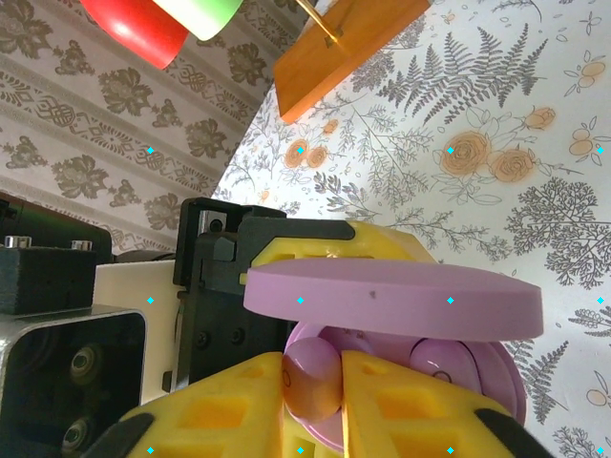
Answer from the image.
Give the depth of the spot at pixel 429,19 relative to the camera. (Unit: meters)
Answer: 0.387 m
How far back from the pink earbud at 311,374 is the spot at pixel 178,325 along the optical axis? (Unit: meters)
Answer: 0.059 m
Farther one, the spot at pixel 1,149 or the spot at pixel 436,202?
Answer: the spot at pixel 1,149
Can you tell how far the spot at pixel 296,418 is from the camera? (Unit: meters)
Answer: 0.089 m
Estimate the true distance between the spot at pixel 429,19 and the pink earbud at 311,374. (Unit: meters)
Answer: 0.414 m
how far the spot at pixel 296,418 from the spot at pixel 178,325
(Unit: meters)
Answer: 0.073 m
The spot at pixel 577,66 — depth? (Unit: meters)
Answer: 0.268 m
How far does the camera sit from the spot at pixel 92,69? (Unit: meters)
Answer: 0.501 m
